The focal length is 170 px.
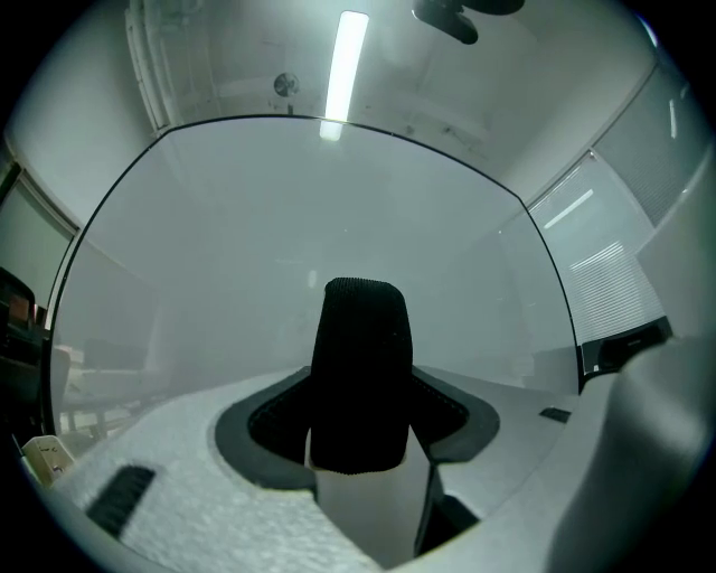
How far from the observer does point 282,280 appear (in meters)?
0.144

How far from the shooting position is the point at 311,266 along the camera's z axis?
0.154 meters

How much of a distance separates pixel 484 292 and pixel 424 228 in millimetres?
124

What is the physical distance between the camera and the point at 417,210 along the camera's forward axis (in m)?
0.224

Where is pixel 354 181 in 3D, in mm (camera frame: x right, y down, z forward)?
(-6, -145, 215)

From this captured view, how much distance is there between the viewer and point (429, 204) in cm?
23.9

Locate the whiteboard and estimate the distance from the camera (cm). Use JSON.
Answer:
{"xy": [279, 224], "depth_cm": 16.2}

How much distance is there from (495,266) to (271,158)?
0.389 m

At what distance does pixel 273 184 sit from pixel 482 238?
332mm

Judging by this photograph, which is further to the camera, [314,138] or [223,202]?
[314,138]

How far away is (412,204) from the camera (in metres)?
0.227

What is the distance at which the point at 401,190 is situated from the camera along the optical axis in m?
0.234

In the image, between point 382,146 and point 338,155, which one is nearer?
point 338,155

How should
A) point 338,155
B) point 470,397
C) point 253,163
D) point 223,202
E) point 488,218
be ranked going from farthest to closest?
1. point 488,218
2. point 338,155
3. point 253,163
4. point 223,202
5. point 470,397

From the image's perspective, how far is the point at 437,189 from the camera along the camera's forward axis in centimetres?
26.7

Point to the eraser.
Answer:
[360,369]

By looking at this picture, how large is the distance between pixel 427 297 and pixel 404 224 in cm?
9.7

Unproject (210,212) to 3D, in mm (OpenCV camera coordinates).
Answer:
(-169, -84, 147)

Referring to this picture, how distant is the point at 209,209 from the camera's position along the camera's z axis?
148 mm
